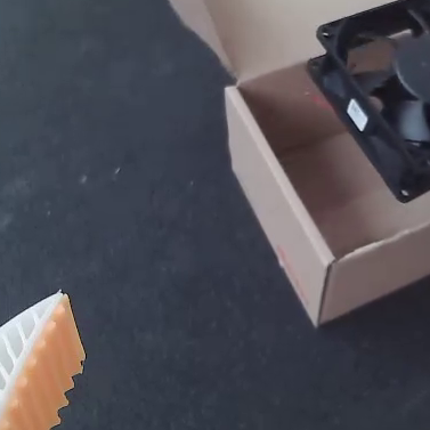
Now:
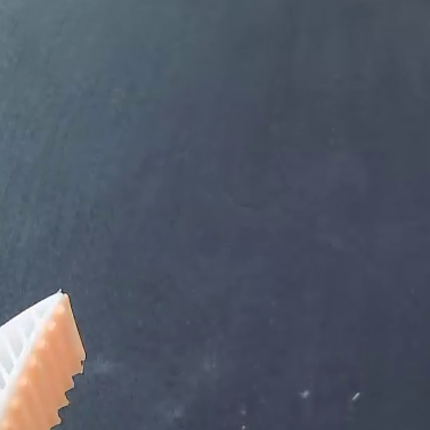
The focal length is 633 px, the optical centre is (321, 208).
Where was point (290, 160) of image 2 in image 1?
[55, 50]
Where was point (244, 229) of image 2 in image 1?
[31, 97]
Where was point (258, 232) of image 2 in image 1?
[40, 96]
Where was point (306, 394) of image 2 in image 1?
[85, 178]
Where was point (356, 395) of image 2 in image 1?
[117, 169]
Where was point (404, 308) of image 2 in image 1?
[143, 109]
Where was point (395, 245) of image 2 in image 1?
[131, 75]
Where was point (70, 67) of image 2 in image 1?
out of view
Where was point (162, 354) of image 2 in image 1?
out of view
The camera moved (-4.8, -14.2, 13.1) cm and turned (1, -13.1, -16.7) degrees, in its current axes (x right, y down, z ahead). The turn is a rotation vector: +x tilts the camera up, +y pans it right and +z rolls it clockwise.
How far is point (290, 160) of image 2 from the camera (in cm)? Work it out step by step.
Same point in image 1: (55, 50)
Lens distortion: too large to triangulate
Depth by eye ≈ 39.1 cm
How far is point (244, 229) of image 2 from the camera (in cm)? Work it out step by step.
Same point in image 1: (31, 97)
Lens distortion: too large to triangulate
Depth by eye ≈ 36.4 cm
